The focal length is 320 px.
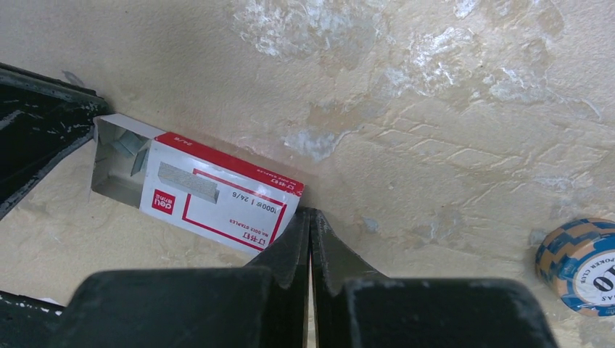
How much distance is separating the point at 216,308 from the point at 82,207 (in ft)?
0.562

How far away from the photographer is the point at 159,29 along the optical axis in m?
0.130

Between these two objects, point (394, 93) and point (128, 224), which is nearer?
point (394, 93)

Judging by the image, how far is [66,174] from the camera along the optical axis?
0.160 metres

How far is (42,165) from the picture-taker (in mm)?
117

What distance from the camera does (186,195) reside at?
0.454 feet

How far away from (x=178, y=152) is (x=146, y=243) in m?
0.068

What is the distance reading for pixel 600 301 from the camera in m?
0.131

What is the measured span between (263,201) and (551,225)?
0.422ft

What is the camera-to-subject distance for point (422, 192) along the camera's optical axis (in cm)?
14.1

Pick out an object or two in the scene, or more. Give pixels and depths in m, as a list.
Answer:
- box [225,199]: 0.137 m
- blue poker chip [580,264]: 0.127 m

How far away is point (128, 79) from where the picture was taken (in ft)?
0.455

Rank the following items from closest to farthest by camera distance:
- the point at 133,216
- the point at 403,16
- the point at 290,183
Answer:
the point at 403,16 → the point at 290,183 → the point at 133,216

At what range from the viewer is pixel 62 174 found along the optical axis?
0.526 feet

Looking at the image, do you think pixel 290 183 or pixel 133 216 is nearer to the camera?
pixel 290 183

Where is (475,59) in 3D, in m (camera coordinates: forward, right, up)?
(0.120, 0.062, 0.046)

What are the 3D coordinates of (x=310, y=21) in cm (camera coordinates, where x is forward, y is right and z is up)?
(12.2, -0.1, 6.1)
